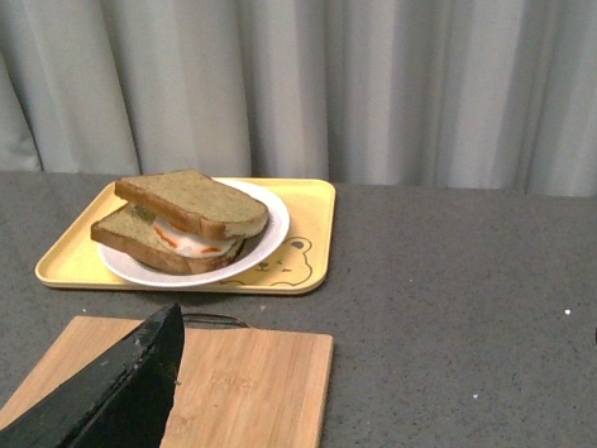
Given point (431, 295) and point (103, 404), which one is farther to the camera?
point (431, 295)

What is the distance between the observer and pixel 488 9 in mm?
575

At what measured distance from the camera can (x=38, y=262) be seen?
57.0 centimetres

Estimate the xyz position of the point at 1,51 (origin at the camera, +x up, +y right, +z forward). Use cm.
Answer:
(23.5, -40.2, 70.3)

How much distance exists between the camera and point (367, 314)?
1.609 feet

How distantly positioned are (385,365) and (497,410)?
9.7 centimetres

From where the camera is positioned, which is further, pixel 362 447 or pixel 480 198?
pixel 480 198

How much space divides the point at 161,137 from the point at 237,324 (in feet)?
1.137

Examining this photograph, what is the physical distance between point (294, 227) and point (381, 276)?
138mm

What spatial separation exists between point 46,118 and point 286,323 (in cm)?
48.9

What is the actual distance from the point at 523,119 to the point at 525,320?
305 millimetres

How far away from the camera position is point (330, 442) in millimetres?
380

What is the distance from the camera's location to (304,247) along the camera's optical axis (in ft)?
1.922

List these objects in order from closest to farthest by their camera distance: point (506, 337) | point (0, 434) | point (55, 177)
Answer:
point (0, 434), point (506, 337), point (55, 177)

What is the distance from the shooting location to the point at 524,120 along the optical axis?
649 millimetres

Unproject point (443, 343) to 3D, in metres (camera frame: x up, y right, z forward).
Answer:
(-0.108, 0.132, 0.452)

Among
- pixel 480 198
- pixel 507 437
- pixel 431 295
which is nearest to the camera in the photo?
pixel 507 437

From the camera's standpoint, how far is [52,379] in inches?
17.01

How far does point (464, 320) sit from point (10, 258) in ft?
1.670

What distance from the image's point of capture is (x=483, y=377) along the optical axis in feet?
1.368

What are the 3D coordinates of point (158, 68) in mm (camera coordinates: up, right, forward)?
(201, -180, 659)

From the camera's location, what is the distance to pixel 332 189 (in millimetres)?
693

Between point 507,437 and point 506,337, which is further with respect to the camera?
point 506,337
